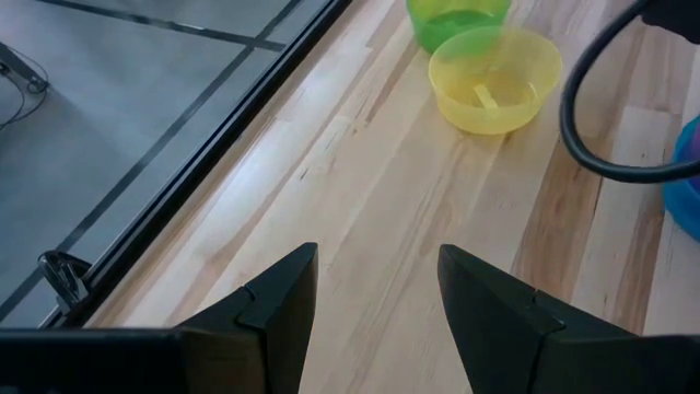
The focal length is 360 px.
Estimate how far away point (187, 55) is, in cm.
217.3
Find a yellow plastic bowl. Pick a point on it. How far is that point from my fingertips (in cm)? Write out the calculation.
Where the fingertips would meet: pixel (385, 262), depth ≈ 11.0 cm
Yellow plastic bowl: pixel (494, 69), depth ≈ 37.6 cm
Forward = object depth − fingertip depth = 37.6 − 11.0 = 26.6 cm
Right of the fingertips ≈ 14.2 cm
Down from the fingertips ≈ -15.9 cm
Straight-line distance = √(forward² + right² + down²) = √(26.6² + 14.2² + (-15.9)²) = 34.1 cm
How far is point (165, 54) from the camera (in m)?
2.236
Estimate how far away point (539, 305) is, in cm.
6.7
